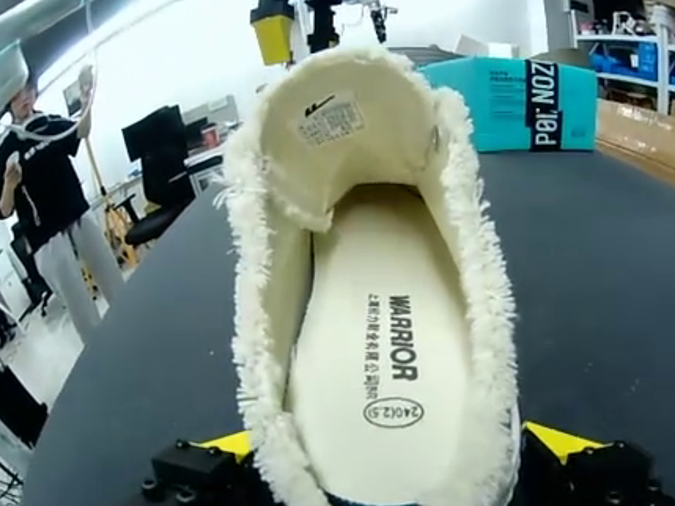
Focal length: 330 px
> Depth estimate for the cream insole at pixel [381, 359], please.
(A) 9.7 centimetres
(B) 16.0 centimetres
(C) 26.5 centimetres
(A) 9.7 centimetres
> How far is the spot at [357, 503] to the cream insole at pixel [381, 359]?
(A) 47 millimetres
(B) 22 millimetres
(A) 47 millimetres
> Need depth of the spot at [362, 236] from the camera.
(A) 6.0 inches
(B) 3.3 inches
(A) 6.0 inches
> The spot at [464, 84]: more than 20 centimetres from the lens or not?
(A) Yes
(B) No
(A) Yes
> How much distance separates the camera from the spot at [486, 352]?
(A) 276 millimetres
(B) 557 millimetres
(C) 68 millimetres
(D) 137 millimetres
(C) 68 millimetres
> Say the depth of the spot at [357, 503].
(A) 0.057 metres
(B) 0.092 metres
(A) 0.057 metres
